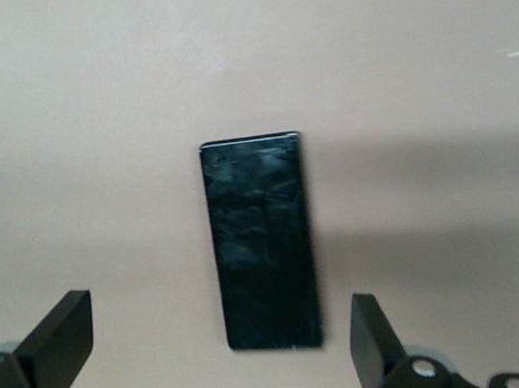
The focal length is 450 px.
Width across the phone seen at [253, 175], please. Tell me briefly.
The breadth of the phone seen at [253, 175] is about 71 millimetres.
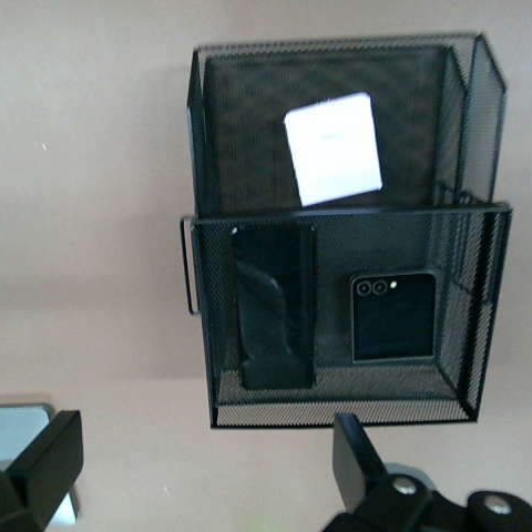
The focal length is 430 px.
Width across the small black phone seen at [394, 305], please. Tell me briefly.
The breadth of the small black phone seen at [394, 305] is about 71 millimetres.
